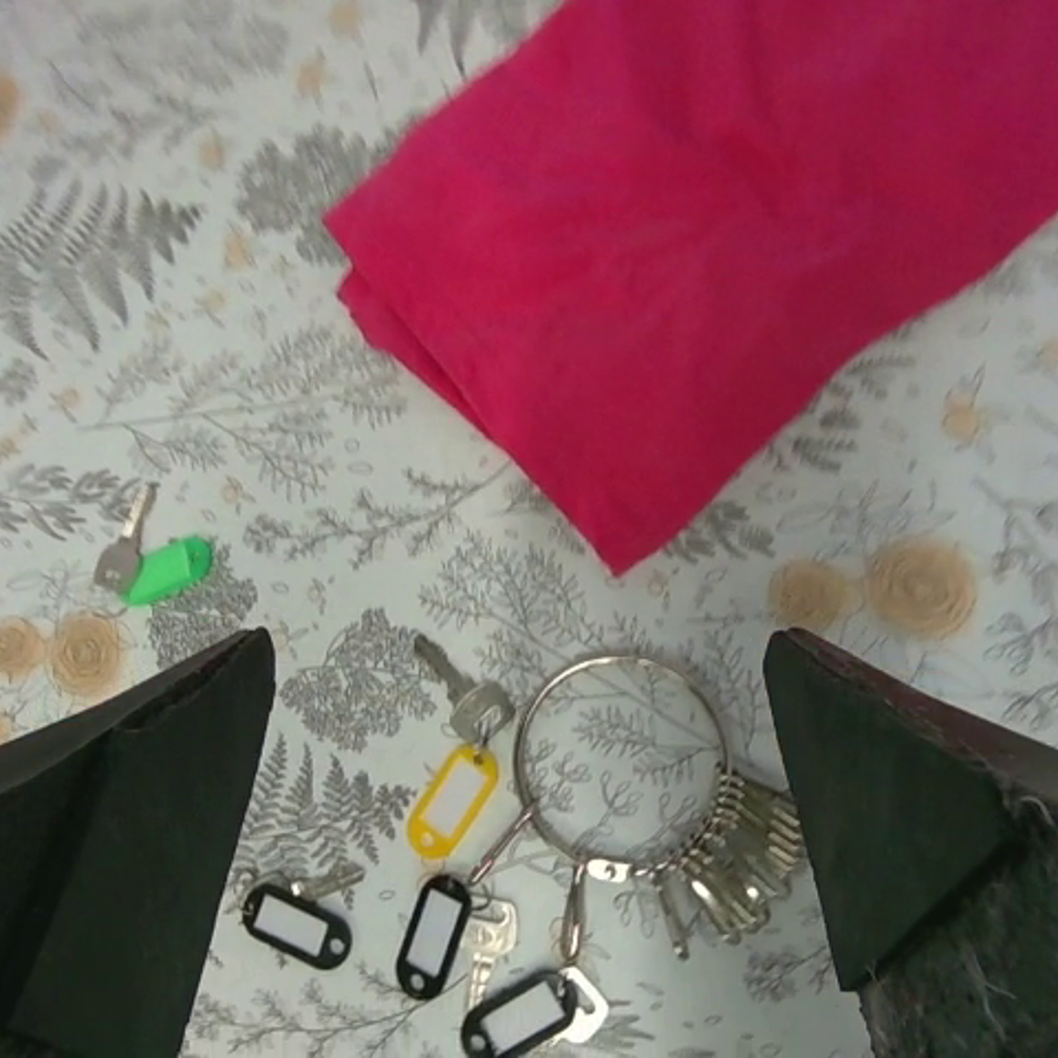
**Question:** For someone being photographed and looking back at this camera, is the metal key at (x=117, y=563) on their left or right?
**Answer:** Right

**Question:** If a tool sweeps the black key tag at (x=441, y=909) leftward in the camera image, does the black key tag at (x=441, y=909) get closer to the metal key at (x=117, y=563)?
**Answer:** Yes

